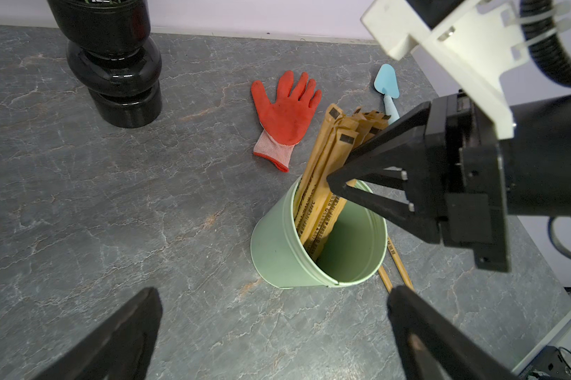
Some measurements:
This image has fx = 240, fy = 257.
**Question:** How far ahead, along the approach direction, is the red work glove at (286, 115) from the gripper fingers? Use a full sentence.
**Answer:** The approach-axis offset between the TCP and the red work glove at (286, 115) is 38.1 centimetres.

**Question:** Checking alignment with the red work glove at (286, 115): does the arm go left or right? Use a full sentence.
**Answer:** Measured against the claw, the red work glove at (286, 115) lies right.

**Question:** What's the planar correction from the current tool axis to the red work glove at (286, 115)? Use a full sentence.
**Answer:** To line the gripper up with the red work glove at (286, 115) in its own frame, it should move 3.3 centimetres right and 3.5 centimetres down.

